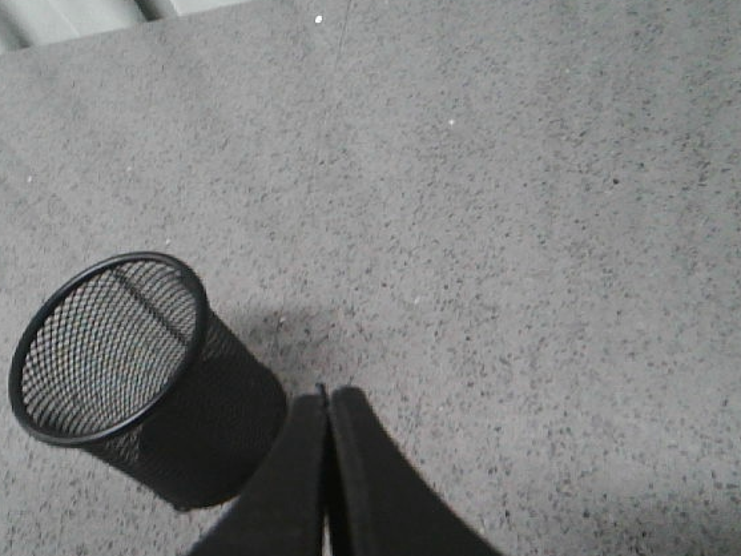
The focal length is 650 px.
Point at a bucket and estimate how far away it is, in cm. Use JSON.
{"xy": [133, 373], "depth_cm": 33.5}
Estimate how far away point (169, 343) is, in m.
0.341
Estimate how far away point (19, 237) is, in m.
0.485
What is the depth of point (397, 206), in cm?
38.3
